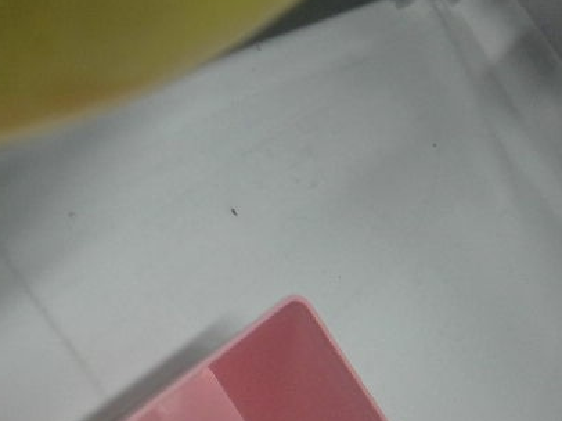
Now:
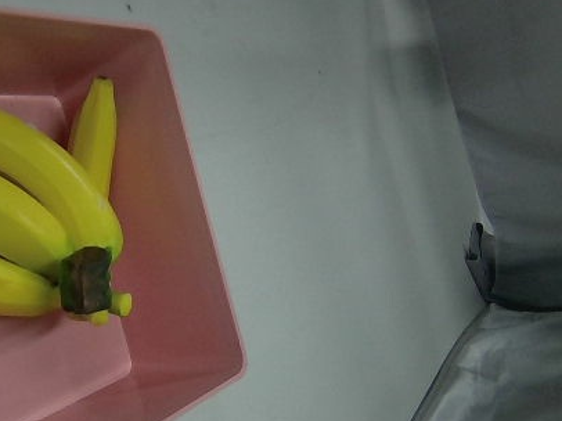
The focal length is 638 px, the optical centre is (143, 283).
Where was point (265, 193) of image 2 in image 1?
[430, 318]
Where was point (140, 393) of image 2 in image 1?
out of view
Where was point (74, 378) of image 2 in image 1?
out of view
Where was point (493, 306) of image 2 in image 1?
out of view
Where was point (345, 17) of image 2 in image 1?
[436, 62]
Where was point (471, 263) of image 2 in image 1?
out of view
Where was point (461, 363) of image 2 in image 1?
out of view
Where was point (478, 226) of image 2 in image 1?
out of view
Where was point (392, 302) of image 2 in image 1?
out of view
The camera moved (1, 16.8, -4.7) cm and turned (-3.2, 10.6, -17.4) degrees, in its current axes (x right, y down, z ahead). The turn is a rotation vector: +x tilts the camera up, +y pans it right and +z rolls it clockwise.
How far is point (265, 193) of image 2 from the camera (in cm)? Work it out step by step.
In image 1: (430, 318)
Lens distortion: small
With the camera's turn undone = (430, 318) rotated by (3.2, -10.6, 17.4) degrees = (282, 343)
Disparity in y = 343 - 193 = 150 px
Pixels from centre = 343 - 283 = 60 px
Depth = (focal length × move down - pixels from centre × move ahead) / disparity = (638 × 16.8 - 60 × (-4.7)) / 150 = (10718.4 - (-282)) / 150 = 11000.4 / 150 = 73.3 cm
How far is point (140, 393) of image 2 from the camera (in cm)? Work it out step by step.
In image 1: out of view, so can't triangulate
Estimated depth ≈ 45.4 cm
